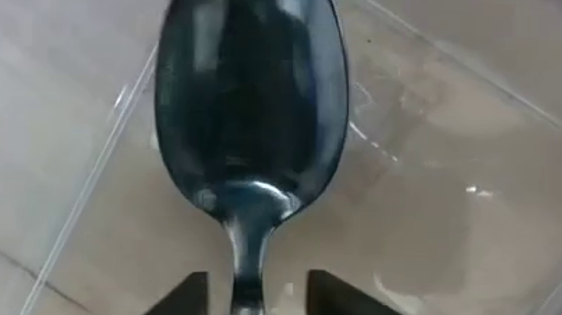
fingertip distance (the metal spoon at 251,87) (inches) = 1.9
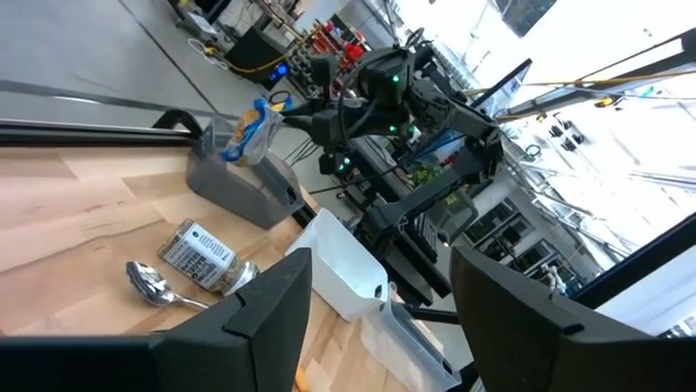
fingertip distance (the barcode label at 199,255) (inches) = 14.2
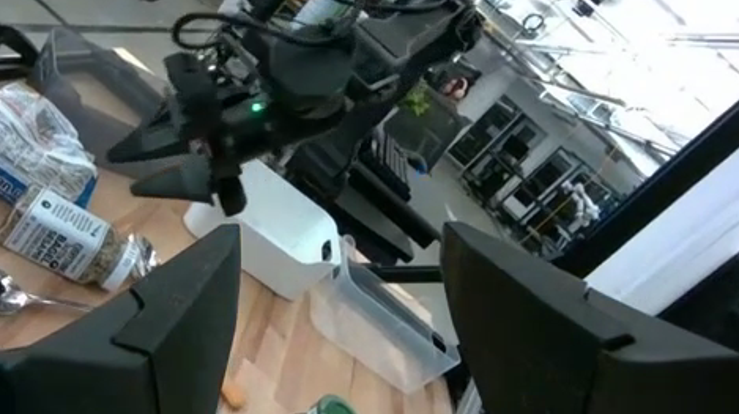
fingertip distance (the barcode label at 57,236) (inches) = 14.4
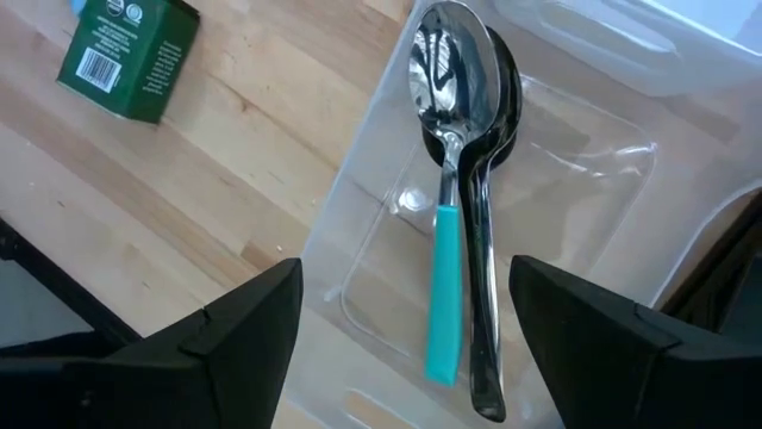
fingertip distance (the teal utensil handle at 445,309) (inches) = 3.9
